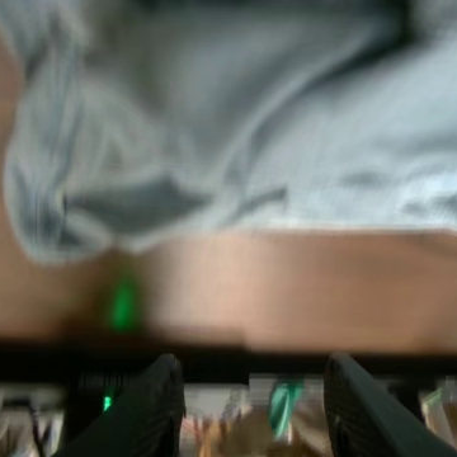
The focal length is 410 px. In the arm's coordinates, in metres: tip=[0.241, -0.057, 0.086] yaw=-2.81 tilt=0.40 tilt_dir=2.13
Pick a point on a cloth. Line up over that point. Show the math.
Cloth: at (272, 114)
Where the gripper would land: (230, 123)
Gap right in the picture ≈ 0.016 m
Gap up in the picture ≈ 0.003 m
Picture right, in the arm's axes = (cos(yaw), sin(yaw)) = (cos(-2.81), sin(-2.81)) = (-0.946, -0.326)
Picture up, in the arm's axes = (-sin(yaw), cos(yaw)) = (0.326, -0.946)
Move = gap right × picture right + gap up × picture up = 0.016 × (-0.946, -0.326) + 0.003 × (0.326, -0.946) = (-0.014, -0.008) m
Goal = tip + move = (0.241, -0.057) + (-0.014, -0.008) = (0.227, -0.065) m
Length of the move = √((-0.014)² + (-0.008)²) = 0.016 m
Lined up before the move (within 0.02 m)? 0.016 < 0.02, so yes
